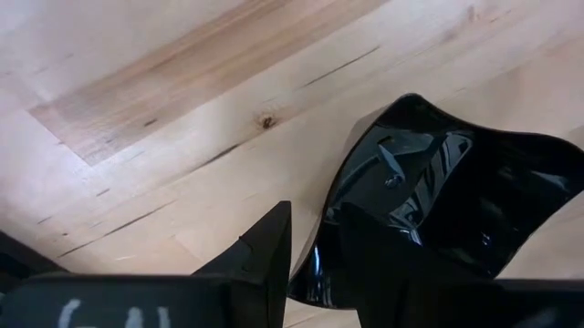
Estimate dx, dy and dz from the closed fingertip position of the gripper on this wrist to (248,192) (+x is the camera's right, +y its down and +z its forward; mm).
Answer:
(-29, -8, 11)

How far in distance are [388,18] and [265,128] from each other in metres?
0.053

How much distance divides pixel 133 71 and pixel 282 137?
0.169ft

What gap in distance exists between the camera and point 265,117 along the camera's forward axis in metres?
0.103

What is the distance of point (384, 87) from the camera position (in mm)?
103

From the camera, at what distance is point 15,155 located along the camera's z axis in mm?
97

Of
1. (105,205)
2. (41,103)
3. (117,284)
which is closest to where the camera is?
(117,284)

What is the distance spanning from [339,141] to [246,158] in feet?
0.118

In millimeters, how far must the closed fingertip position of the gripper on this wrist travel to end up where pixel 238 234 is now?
44

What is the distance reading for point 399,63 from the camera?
0.325 ft

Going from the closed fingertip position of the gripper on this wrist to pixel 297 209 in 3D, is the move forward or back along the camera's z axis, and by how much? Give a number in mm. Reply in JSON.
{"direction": "forward", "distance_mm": 21}

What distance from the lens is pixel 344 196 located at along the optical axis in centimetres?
10.0

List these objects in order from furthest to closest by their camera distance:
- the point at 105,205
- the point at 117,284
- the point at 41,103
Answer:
the point at 105,205 → the point at 41,103 → the point at 117,284

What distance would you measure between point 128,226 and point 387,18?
4.88 inches

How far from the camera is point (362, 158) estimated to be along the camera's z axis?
95 millimetres

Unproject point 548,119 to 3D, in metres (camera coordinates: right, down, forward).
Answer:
(0.107, -0.020, 0.123)

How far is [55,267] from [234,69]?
0.387 ft

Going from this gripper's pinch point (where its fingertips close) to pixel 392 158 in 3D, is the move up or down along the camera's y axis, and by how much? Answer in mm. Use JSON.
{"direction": "up", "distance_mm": 21}

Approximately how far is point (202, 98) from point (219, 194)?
0.041 m

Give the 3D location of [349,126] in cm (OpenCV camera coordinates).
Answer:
(2.1, -1.5, 11.0)

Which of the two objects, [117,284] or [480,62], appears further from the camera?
[480,62]

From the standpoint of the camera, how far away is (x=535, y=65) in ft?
0.352

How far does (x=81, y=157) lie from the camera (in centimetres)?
10.1

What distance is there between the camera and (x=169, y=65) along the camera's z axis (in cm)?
8.8

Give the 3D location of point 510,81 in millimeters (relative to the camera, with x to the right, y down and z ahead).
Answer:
(81, -32, 110)

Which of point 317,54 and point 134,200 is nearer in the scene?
point 317,54

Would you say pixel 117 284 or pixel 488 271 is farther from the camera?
pixel 488 271
